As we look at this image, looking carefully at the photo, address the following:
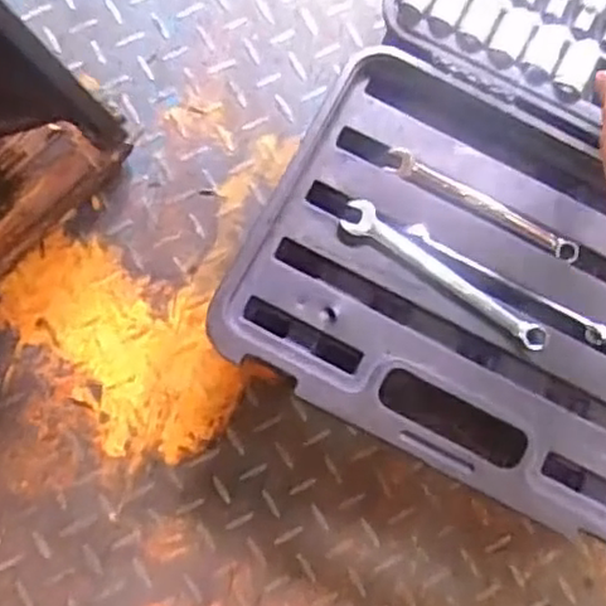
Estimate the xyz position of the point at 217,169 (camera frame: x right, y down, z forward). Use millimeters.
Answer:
(-70, -110, 626)

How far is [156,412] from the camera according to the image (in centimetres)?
60.3

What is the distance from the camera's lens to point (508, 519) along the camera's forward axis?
596 millimetres

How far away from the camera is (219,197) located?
2.047 feet

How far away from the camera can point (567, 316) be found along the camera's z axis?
56.7 centimetres

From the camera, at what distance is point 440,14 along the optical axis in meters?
0.595

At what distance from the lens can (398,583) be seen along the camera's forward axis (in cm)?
58.8

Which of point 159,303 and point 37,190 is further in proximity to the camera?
point 159,303

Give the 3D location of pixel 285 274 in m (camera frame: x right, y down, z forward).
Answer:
(-0.013, -0.022, 0.568)

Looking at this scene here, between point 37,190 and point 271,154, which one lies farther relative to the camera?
point 271,154

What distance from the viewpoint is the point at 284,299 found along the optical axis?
563mm

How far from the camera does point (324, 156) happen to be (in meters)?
0.582

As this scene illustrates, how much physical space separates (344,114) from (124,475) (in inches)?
13.08

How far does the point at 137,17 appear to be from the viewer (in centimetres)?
64.3

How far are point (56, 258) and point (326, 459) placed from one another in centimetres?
27.1

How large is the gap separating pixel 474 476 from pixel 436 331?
0.362 feet

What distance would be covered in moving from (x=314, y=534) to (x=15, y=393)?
0.260 m

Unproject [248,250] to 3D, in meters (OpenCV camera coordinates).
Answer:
(-0.040, -0.039, 0.566)

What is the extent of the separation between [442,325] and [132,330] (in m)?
0.245

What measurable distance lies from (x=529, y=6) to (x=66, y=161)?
0.383m
